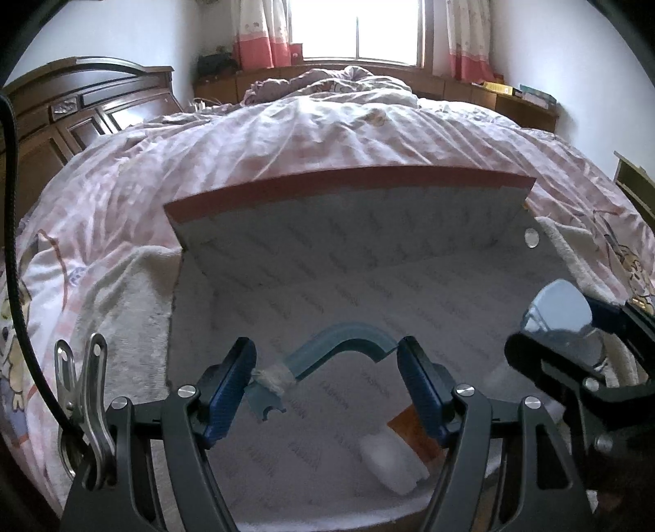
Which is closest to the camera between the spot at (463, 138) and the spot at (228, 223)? The spot at (228, 223).
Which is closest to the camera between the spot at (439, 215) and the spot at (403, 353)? The spot at (403, 353).
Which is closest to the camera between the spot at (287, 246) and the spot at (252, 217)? The spot at (252, 217).
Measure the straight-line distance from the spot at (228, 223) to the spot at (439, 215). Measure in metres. 0.145 meters.
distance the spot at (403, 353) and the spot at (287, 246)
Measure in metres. 0.101 meters.
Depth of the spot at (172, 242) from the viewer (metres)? 0.235 meters.
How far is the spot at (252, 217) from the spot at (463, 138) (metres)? 0.441 meters.
